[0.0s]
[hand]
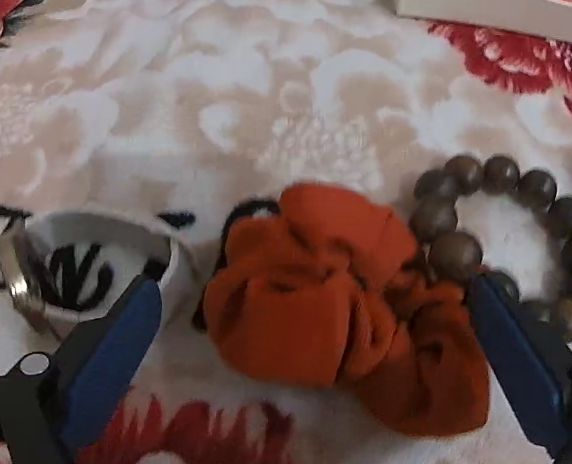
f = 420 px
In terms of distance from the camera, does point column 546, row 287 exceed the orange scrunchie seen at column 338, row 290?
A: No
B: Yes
B
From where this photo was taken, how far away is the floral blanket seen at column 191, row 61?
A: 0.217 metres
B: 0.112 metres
A
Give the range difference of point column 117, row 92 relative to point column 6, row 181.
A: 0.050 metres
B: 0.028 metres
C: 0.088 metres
B
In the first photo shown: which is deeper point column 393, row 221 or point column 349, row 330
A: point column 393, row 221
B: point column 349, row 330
A
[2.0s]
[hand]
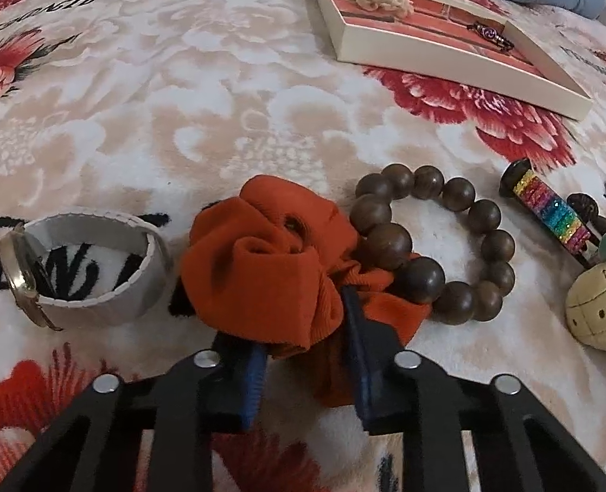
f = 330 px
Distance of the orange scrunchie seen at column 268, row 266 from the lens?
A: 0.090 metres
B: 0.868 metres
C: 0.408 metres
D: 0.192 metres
A
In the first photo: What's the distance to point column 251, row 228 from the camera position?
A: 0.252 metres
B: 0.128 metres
B
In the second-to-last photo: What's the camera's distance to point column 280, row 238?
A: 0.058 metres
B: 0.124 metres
B
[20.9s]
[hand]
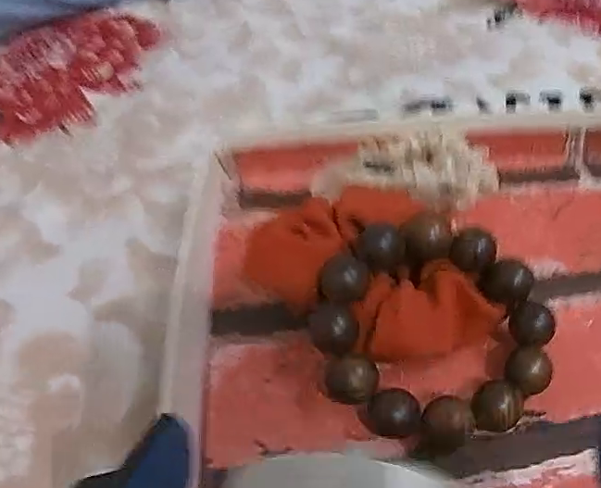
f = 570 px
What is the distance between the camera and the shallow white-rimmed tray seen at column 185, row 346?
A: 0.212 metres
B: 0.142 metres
A
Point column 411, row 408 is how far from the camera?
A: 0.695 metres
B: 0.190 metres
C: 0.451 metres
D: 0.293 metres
B
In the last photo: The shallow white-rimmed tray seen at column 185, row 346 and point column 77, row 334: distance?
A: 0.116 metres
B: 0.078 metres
B
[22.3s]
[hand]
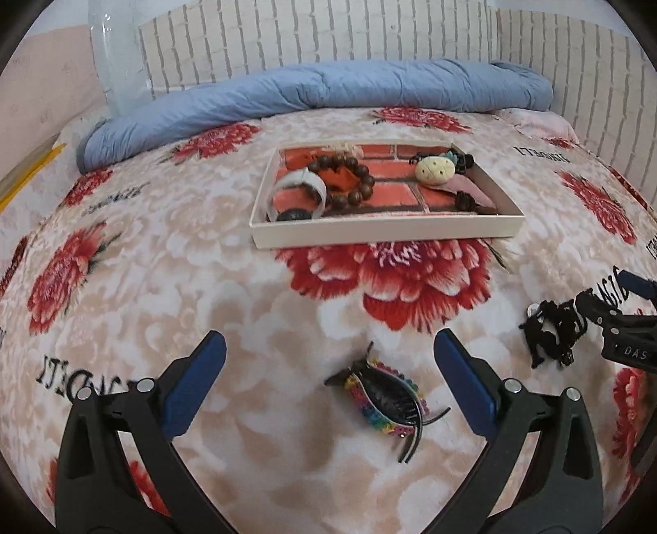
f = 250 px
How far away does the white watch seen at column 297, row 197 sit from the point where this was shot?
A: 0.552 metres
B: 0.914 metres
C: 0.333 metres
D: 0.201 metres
C
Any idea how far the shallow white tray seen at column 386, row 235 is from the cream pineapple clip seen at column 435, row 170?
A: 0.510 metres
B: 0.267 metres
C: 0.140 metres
C
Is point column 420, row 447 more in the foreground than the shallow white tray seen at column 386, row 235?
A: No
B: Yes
B
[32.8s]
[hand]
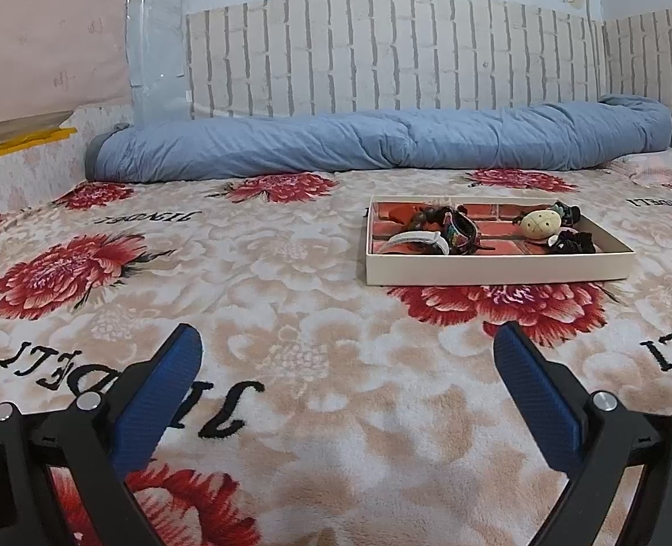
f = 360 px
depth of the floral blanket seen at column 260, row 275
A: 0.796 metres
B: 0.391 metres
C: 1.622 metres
B
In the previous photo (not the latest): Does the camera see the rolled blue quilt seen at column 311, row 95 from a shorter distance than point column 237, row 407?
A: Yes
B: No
B
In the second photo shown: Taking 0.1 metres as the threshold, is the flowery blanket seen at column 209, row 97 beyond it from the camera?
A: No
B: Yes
B
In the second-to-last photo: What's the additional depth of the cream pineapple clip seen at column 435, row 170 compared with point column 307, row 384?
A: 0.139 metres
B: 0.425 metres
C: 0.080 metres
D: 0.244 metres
A
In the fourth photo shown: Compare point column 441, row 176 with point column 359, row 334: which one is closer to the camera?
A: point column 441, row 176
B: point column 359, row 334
B
